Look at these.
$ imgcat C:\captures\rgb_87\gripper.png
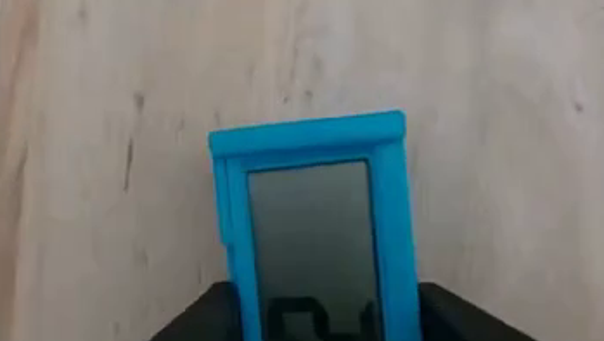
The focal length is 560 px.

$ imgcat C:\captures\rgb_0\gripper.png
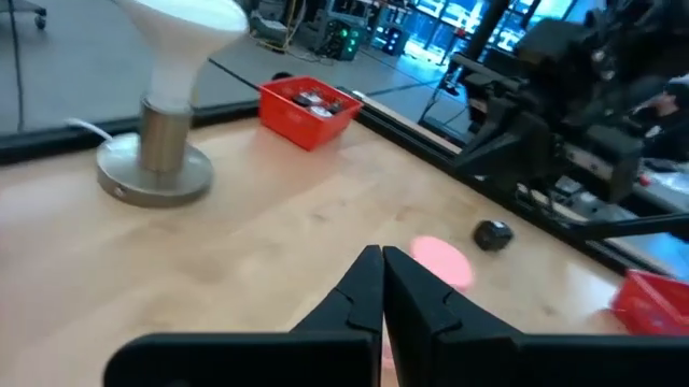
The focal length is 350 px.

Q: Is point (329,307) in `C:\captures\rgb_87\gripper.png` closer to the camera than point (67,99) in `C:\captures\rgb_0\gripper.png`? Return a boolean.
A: True
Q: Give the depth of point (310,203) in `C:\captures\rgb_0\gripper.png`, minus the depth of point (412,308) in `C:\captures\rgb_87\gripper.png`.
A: 301 millimeters
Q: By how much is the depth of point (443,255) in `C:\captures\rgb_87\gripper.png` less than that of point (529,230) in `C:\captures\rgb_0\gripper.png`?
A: 447 millimeters
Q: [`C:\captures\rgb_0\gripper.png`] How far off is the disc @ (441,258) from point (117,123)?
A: ~340 millimeters
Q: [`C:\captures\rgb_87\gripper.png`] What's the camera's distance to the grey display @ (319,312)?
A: ~96 millimeters
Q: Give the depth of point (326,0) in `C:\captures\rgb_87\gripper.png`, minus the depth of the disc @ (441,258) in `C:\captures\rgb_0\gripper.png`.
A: -110 millimeters
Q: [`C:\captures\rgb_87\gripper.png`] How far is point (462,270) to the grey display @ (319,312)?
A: ~31 millimeters
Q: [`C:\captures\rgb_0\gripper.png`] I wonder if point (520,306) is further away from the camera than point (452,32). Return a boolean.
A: False
